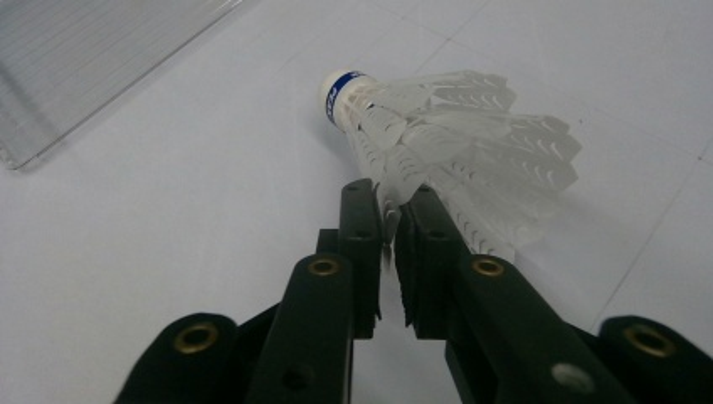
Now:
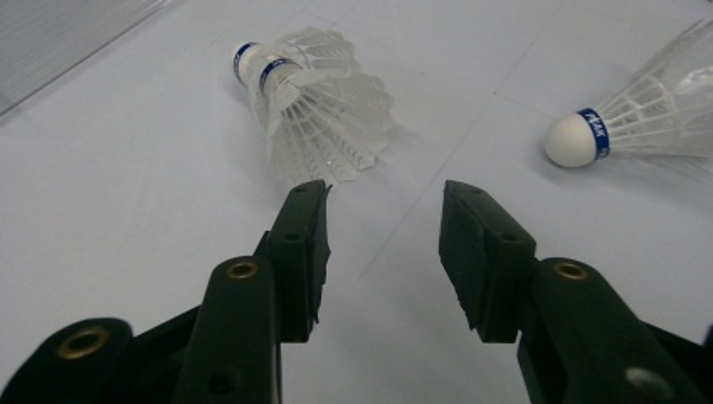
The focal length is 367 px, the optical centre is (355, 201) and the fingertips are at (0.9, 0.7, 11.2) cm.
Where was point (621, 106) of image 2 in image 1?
out of view
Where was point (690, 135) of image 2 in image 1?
out of view
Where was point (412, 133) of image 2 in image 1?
[578, 211]
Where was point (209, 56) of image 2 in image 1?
[287, 78]
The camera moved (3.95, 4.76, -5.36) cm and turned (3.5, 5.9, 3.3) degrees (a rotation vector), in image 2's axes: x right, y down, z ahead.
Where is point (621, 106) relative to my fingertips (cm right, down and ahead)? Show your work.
In image 1: out of view, so can't triangulate
Depth by eye ≈ 16.4 cm
Right of the camera = (x - centre x) × depth / focal length = (621 - 355) × 16.4 / 367 = 11.9 cm
Down from the camera = (y - centre y) × depth / focal length = (106 - 201) × 16.4 / 367 = -4.2 cm
From the fingertips = (right, down, depth) - fingertips = (11.9, -4.2, 16.4) - (0.9, 0.7, 11.2) = (11.0, -4.9, 5.2) cm
Is that point where the fingertips would close? no
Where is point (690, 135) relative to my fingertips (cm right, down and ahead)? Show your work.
In image 1: out of view, so can't triangulate
Depth by eye ≈ 15.6 cm
Right of the camera ≈ 14.4 cm
Down from the camera ≈ -2.8 cm
From the fingertips = (right, down, depth) - fingertips = (14.4, -2.8, 15.6) - (0.9, 0.7, 11.2) = (13.5, -3.5, 4.4) cm
Is that point where the fingertips would close? no
